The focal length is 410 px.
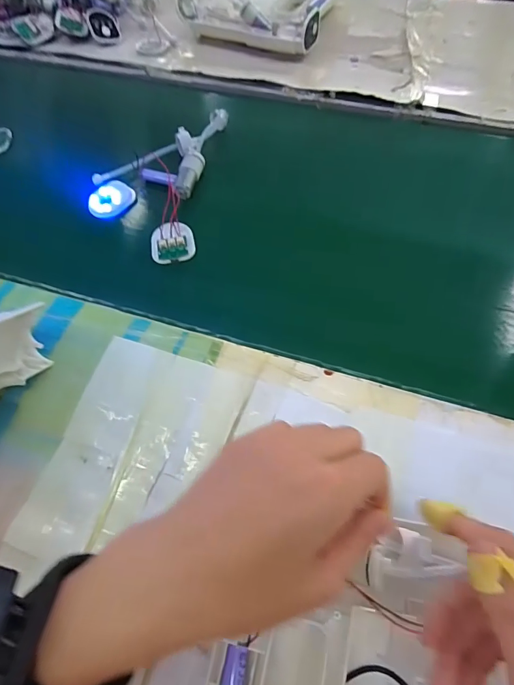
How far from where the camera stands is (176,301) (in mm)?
707

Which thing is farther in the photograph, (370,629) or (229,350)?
(229,350)

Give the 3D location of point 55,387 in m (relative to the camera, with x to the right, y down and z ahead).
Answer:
(-0.190, 0.042, 0.381)

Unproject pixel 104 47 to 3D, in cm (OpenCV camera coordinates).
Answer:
(-25.6, -49.4, 67.9)

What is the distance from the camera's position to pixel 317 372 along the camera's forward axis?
0.38 meters

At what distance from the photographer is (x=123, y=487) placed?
1.108 ft

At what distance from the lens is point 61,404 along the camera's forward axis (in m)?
0.37

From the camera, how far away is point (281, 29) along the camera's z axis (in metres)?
0.66

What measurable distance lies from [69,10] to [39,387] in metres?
0.68

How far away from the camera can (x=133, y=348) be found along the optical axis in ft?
1.29

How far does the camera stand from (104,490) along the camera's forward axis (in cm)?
34.0

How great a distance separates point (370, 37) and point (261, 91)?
237 mm

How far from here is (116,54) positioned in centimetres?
67.5

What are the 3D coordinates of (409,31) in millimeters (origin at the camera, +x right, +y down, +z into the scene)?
(256, -520, 678)

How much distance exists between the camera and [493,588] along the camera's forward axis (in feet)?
0.60

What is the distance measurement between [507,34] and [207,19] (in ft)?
1.60

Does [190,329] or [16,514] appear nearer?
[16,514]

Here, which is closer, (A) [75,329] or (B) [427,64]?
(A) [75,329]

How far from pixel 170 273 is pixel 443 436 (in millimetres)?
496

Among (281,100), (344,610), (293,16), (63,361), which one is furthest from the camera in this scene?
(293,16)

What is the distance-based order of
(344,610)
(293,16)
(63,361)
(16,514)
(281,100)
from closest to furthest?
1. (344,610)
2. (16,514)
3. (63,361)
4. (281,100)
5. (293,16)

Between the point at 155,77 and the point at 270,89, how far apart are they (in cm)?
18.9

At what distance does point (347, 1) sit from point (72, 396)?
2.659 ft
